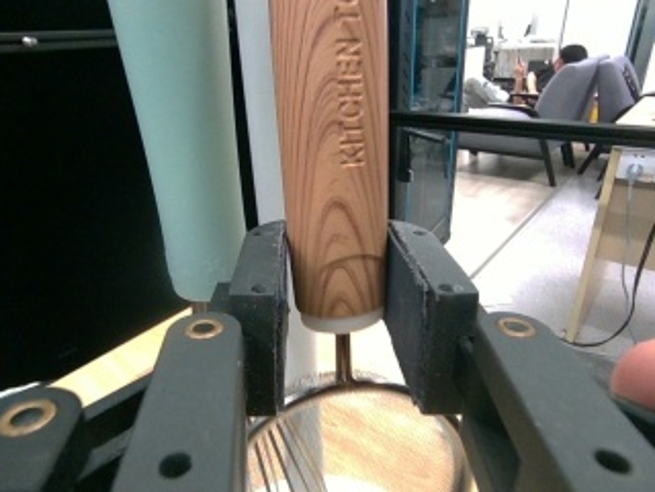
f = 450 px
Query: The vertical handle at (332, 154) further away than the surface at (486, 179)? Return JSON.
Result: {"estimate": false}
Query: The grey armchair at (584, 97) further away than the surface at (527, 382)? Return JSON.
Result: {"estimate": true}
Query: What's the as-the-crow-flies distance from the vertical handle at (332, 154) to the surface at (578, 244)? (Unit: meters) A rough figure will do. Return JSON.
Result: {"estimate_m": 2.46}
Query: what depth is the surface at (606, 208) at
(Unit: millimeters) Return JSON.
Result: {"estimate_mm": 1359}
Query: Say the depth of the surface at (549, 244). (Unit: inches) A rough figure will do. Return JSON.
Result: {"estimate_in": 88}
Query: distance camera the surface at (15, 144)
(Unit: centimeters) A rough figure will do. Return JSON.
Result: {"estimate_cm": 95}
